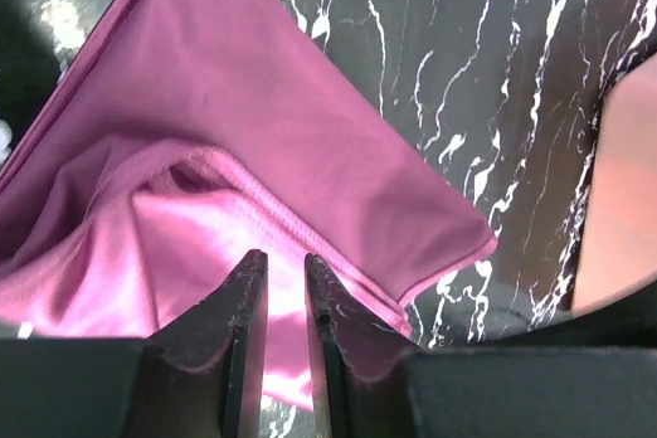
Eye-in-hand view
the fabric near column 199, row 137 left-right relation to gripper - left
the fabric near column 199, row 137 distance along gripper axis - 55 mm
